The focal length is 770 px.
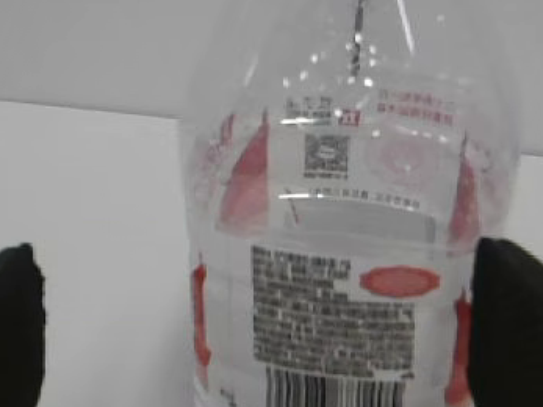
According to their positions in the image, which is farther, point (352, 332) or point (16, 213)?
point (16, 213)

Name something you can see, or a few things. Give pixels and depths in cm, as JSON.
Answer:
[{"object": "bottle", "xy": [352, 243], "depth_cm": 13.8}]

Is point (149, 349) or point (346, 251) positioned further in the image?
point (149, 349)

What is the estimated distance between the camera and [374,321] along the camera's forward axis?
140 millimetres

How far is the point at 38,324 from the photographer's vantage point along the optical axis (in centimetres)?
12.0

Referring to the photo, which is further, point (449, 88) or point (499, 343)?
point (449, 88)

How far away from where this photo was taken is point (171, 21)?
0.43 metres

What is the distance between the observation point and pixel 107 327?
0.32m

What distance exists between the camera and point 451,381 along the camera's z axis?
150 mm

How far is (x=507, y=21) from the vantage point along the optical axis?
0.39 metres

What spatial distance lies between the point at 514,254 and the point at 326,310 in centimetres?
3.7

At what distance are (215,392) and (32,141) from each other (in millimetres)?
314

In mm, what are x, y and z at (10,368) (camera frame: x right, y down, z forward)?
(-35, 22, 107)

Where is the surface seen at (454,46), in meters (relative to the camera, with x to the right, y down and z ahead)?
(0.097, -0.083, 0.402)

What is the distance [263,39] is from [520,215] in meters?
0.16

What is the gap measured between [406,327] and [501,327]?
0.03 metres

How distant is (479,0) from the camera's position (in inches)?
15.19

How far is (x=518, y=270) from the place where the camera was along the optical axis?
10.9 cm
